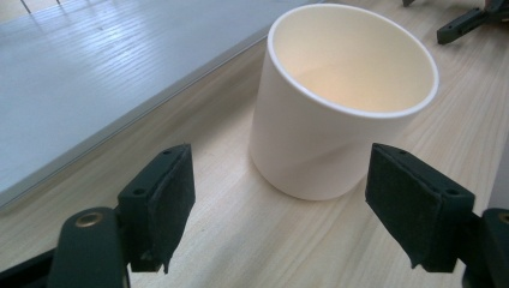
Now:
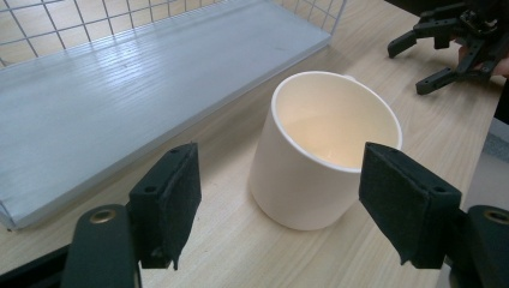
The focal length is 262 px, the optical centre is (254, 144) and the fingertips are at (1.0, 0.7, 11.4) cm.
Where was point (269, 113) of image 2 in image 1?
[266, 60]
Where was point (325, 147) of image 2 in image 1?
[344, 99]
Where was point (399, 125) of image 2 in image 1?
[435, 67]
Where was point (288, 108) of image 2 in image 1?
[293, 52]
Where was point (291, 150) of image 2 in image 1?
[302, 107]
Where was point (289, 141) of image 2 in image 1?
[302, 91]
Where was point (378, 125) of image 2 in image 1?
[406, 66]
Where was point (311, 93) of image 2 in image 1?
[321, 31]
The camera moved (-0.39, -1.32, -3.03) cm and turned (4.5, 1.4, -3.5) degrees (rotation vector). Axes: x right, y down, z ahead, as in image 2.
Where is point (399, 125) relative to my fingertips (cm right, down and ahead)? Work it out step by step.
In image 1: (435, 67)
Lens distortion: small
With the camera's turn undone = (435, 67) rotated by (-4.5, -1.4, 3.5) degrees = (426, 100)
Parallax in x = 426 − 399 = 27 px
Pixels from centre = 426 − 254 = 172 px
Depth = (focal length × move right − pixels from centre × move ahead) ÷ parallax = (262 × (-0.39) − 172 × (-3.03)) ÷ 27 = (-102.18 − (-521.16)) ÷ 27 = 418.98 ÷ 27 = 15.5 cm
Right of the camera = (x − centre x) × depth ÷ focal length = (399 − 254) × 15.5 ÷ 262 = 8.6 cm
Down from the camera = (y − centre y) × depth ÷ focal length = (125 − 144) × 15.5 ÷ 262 = -1.1 cm
From the fingertips = (right, down, depth) − fingertips = (8.6, -1.1, 15.5) − (1.0, 0.7, 11.4) = (7.6, -1.8, 4.1) cm
Between the fingers? no
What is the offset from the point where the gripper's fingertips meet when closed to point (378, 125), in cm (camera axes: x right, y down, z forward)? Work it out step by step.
In image 1: (406, 66)
Lens distortion: small
With the camera's turn undone = (406, 66) rotated by (-4.5, -1.4, 3.5) degrees = (399, 98)
Parallax in y = 98 − 125 = -27 px
Pixels from centre = 98 − 144 = -46 px
Depth = (focal length × move down − pixels from centre × move ahead) ÷ parallax = (262 × (-1.32) − (-46) × (-3.03)) ÷ (-27) = (-345.84 − 139.38) ÷ (-27) = -485.22 ÷ (-27) = 18.0 cm
Right of the camera = (x − centre x) × depth ÷ focal length = (378 − 254) × 18.0 ÷ 262 = 8.5 cm
Down from the camera = (y − centre y) × depth ÷ focal length = (125 − 144) × 18.0 ÷ 262 = -1.3 cm
From the fingertips = (right, down, depth) − fingertips = (8.5, -1.3, 18.0) − (1.0, 0.7, 11.4) = (7.5, -2.0, 6.6) cm
Between the fingers? no
